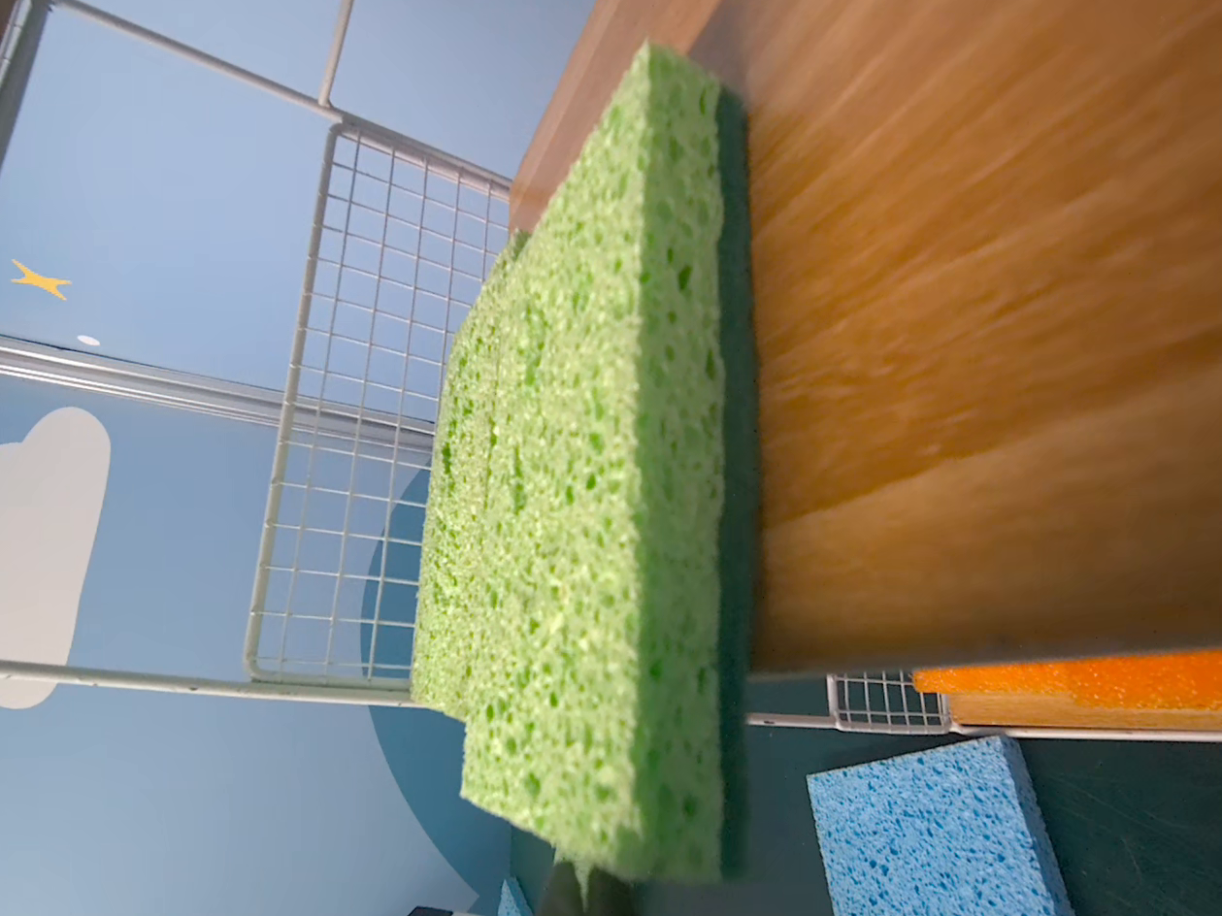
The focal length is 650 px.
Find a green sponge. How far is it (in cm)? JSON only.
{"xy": [577, 650], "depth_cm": 9.7}
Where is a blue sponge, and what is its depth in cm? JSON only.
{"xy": [932, 833], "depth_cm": 31.0}
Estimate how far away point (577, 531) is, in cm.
10.2
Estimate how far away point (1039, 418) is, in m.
0.059
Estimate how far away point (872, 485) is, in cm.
7.6
